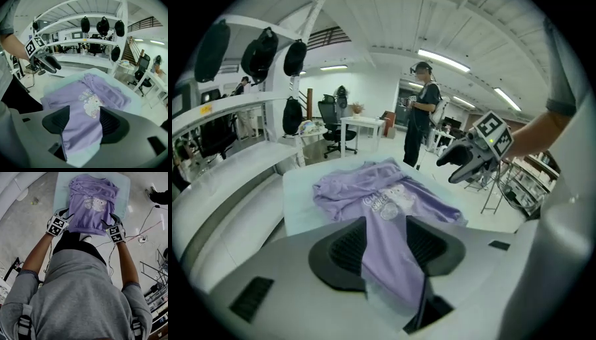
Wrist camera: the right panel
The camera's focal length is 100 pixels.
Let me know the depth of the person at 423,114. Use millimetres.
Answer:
1110 mm
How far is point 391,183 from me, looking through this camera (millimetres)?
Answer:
417 mm
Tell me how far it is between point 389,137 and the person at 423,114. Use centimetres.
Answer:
281.3 cm
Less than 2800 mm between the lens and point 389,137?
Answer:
nope
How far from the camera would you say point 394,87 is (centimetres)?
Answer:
329.0 cm
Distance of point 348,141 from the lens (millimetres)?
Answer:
2605 mm
